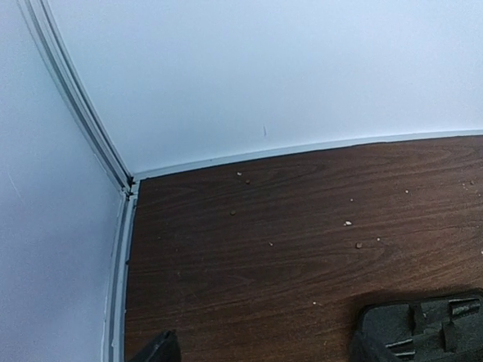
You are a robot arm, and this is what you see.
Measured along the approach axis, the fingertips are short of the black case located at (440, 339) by thirteen centimetres.
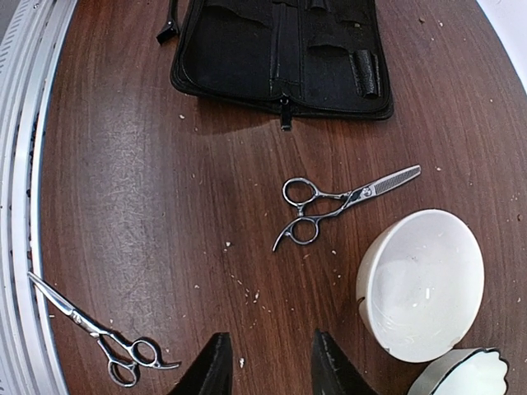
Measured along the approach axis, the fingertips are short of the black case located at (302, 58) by twenty-two centimetres.
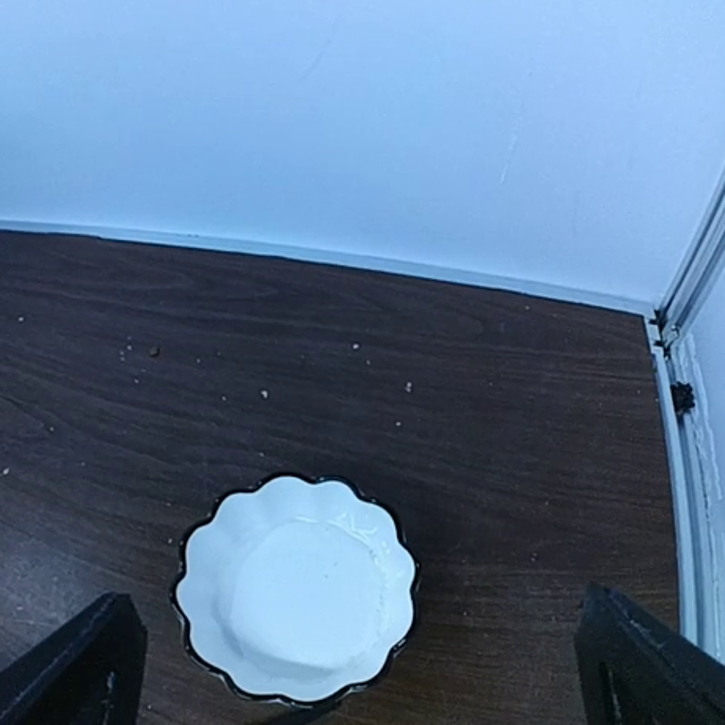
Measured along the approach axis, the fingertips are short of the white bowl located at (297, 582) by sixteen centimetres.
